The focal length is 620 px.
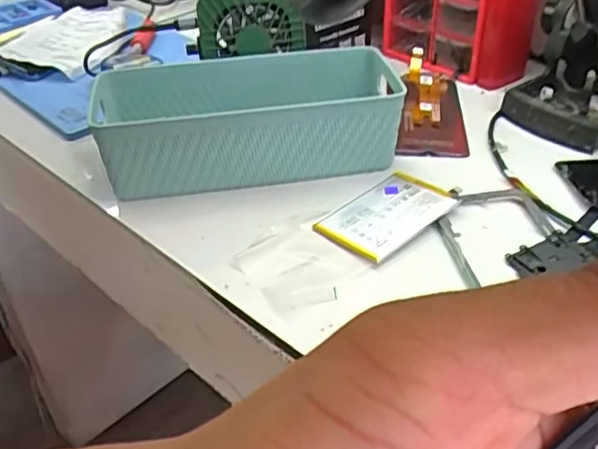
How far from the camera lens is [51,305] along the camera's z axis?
95.2 cm

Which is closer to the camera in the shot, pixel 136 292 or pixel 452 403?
pixel 452 403

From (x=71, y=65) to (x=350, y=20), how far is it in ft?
0.981

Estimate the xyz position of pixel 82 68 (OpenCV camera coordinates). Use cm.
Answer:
(-22.2, -16.0, 63.5)

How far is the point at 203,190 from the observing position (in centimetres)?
50.0

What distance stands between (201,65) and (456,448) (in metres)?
0.468

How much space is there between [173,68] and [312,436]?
45.9cm

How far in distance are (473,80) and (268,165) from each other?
26.5cm

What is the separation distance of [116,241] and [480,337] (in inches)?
16.89

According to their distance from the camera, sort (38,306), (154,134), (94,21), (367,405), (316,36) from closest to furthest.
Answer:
(367,405)
(154,134)
(316,36)
(94,21)
(38,306)

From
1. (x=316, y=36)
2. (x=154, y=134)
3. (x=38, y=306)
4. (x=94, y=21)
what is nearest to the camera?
(x=154, y=134)

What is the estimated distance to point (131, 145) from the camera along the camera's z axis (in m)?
0.460

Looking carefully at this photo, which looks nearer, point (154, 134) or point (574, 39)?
point (154, 134)

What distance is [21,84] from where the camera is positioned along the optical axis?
2.105 feet

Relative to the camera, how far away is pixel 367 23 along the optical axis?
696mm

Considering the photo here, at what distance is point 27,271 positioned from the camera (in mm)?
905

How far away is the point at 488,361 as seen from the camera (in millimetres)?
90

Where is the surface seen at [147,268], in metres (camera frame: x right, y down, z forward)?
(-0.116, 0.034, 0.474)

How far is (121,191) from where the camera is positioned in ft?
1.621

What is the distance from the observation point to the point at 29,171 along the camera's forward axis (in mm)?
548

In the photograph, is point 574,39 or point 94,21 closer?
point 574,39

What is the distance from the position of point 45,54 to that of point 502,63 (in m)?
0.475

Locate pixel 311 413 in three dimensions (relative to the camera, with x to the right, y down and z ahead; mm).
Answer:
(2, 28, 91)
